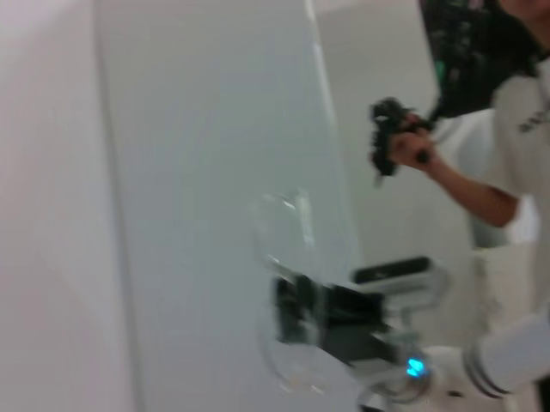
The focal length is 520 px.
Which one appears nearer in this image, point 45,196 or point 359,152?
point 45,196

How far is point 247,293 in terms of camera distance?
0.812 metres

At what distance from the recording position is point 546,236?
3.257ft

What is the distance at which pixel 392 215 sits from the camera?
1.789m

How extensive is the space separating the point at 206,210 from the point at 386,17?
4.690 ft

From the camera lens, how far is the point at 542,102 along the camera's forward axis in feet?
3.405

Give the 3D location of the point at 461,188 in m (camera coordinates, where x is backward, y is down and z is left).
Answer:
(-1.102, -0.041, -0.403)

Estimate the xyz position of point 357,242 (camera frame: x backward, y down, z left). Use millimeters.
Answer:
(-786, 52, -132)

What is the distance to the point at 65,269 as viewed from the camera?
0.714 m

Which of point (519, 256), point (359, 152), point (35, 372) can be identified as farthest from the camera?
point (359, 152)

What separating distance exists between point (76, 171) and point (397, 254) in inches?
48.37

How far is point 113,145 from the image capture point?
880mm

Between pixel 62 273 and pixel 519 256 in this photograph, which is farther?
pixel 519 256

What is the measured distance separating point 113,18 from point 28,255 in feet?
1.564

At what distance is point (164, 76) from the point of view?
88.7 centimetres

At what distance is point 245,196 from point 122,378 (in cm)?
33.2

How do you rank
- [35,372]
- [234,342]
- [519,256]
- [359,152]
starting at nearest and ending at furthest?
1. [35,372]
2. [234,342]
3. [519,256]
4. [359,152]

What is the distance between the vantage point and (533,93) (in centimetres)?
106.0

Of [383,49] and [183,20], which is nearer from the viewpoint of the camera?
[183,20]

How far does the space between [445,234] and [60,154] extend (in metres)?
1.322

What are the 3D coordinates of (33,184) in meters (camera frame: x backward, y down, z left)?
(-0.683, -0.030, 0.305)

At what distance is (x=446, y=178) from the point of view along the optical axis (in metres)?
1.084

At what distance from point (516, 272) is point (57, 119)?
4.547 feet
